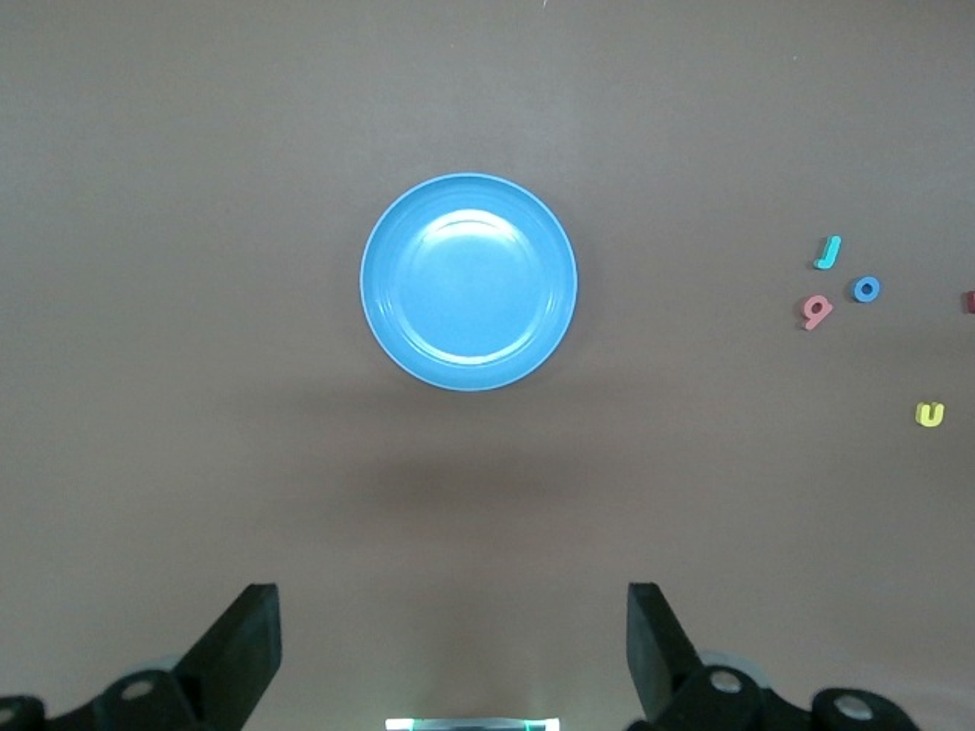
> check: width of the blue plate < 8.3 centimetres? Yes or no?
no
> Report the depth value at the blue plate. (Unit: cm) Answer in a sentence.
Measured from the camera, the blue plate is 55.2 centimetres away.
